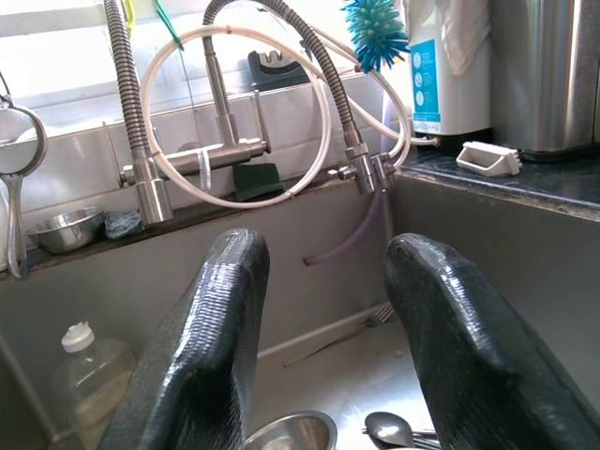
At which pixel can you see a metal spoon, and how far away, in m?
(388, 429), 0.386 m

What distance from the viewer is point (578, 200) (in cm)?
28.9

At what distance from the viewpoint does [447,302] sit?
6.7 cm

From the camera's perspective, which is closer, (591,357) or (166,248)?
(591,357)

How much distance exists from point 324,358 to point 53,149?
0.43m

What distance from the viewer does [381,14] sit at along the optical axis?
0.38 meters

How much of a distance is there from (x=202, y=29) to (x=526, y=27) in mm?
342

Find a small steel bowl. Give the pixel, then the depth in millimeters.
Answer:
(290,433), 373 millimeters

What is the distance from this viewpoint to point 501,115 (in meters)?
0.43

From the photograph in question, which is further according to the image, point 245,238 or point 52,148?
point 52,148

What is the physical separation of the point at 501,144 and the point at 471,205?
0.367 ft

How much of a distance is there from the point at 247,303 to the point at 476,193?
0.36 metres

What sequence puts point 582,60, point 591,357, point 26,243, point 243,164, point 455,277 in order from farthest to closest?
point 243,164, point 26,243, point 582,60, point 591,357, point 455,277

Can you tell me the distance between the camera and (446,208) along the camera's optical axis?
0.42 metres

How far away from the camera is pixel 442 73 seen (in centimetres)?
45.0

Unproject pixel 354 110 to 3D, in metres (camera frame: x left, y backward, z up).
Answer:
(-0.065, -0.471, 0.141)

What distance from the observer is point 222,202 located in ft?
1.45

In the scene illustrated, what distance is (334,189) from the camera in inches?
19.83

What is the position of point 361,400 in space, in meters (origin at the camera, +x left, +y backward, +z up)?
(-0.067, -0.431, -0.209)
